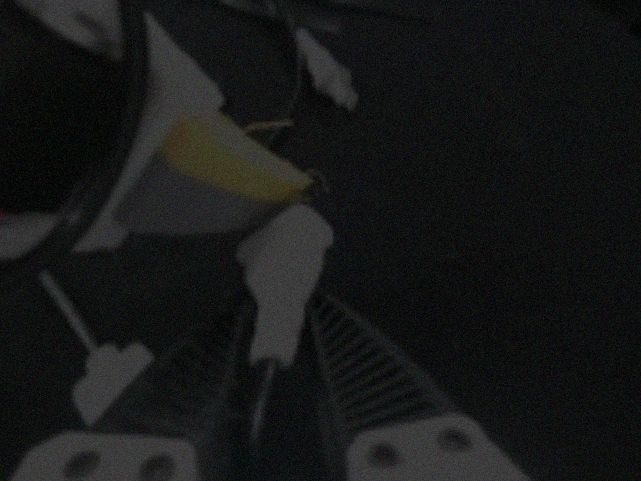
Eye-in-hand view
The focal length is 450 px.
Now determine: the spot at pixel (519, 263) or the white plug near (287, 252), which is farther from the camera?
the spot at pixel (519, 263)
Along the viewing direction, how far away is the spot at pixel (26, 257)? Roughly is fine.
about 0.07 meters
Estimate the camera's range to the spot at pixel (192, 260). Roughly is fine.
about 0.20 meters
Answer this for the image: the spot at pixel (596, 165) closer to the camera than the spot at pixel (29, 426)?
nope
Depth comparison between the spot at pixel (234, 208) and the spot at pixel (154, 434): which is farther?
the spot at pixel (234, 208)
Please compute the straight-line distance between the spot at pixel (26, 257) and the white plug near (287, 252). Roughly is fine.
about 0.06 meters
